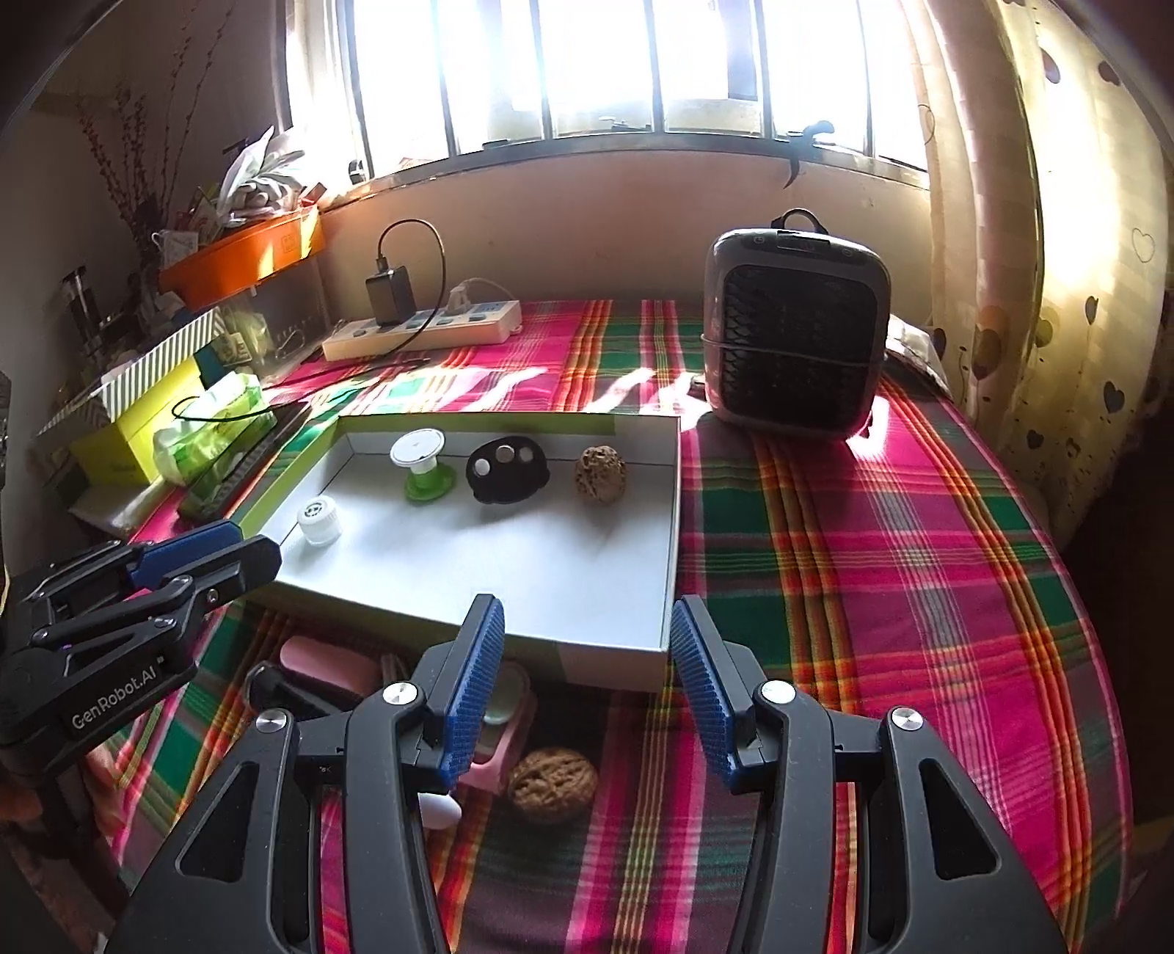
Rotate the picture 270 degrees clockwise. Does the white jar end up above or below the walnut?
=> below
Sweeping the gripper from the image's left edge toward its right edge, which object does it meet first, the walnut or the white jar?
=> the white jar
